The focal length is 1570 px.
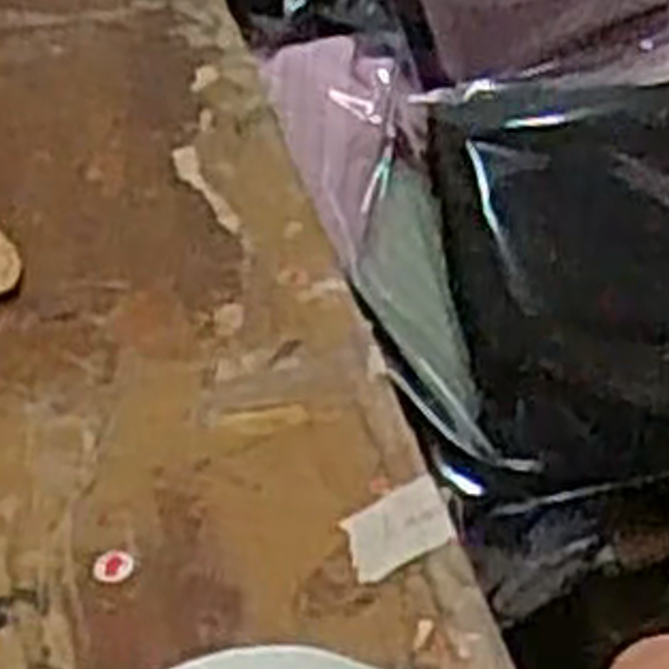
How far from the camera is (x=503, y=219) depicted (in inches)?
42.34

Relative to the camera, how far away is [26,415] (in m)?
0.465

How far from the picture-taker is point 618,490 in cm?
103.8

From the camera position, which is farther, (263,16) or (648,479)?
(263,16)

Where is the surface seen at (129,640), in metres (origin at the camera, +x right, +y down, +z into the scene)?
(-0.050, 0.075, 0.392)

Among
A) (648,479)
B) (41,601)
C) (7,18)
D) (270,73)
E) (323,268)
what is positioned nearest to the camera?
(41,601)

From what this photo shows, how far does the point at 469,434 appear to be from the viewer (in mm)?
1019

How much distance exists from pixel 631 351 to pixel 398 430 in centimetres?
62.3

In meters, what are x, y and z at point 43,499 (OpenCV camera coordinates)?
(-0.079, 0.045, 0.436)

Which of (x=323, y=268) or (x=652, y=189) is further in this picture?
(x=652, y=189)

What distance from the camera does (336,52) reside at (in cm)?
116.8

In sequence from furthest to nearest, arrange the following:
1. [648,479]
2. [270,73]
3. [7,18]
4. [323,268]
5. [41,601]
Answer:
1. [270,73]
2. [648,479]
3. [7,18]
4. [323,268]
5. [41,601]

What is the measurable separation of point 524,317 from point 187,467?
25.44 inches

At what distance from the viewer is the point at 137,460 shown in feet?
1.457

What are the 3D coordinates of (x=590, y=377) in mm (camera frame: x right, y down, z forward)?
(171, 29, 1036)

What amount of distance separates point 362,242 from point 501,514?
0.729 ft

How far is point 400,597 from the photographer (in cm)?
39.4

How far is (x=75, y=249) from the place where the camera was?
1.737 ft

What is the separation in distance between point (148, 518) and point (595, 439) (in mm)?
633

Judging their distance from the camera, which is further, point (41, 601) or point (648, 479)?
point (648, 479)

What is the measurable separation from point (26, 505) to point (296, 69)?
2.528 ft

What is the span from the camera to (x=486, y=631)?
0.383 metres

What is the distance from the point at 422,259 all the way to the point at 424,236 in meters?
0.017
